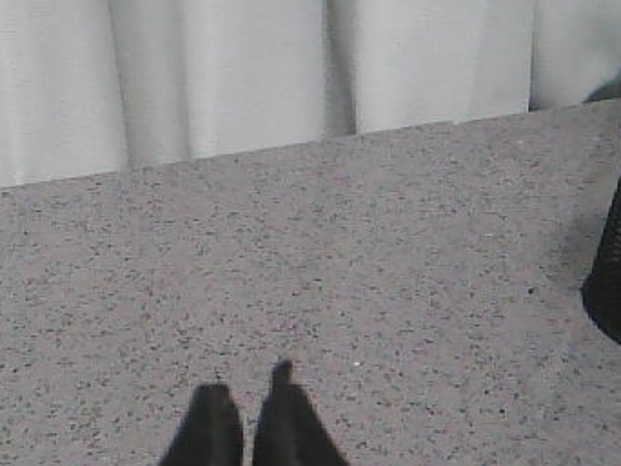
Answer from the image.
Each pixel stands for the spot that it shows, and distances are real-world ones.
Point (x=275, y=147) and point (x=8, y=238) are 0.182m apart.
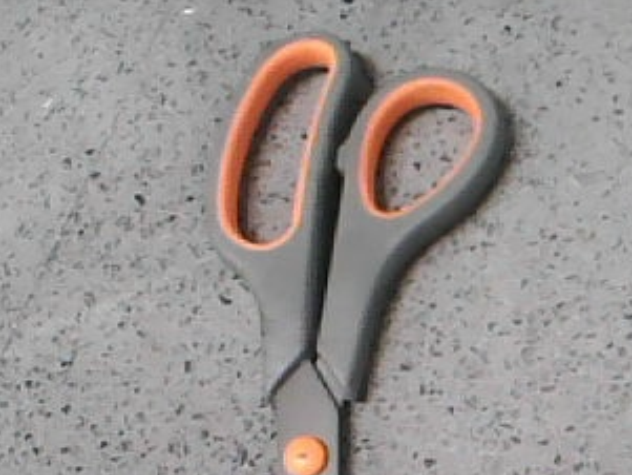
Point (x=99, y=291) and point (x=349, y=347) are 0.078m apart.
